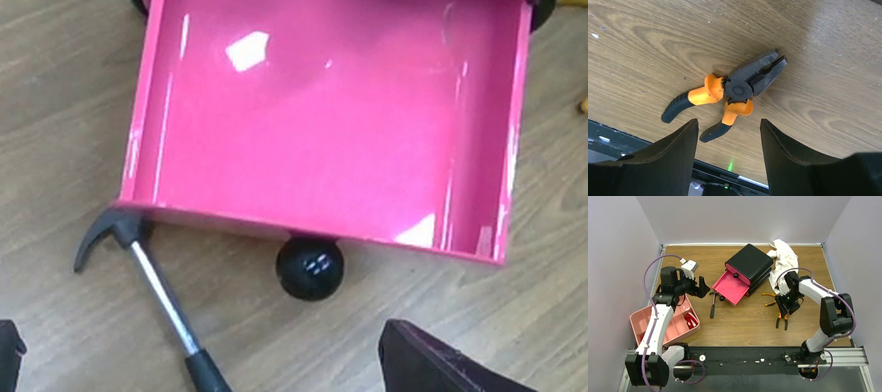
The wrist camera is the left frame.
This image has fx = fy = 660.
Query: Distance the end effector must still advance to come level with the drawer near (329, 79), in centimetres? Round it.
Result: approximately 19 cm
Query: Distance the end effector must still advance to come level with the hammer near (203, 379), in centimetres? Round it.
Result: approximately 8 cm
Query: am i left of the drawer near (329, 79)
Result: yes
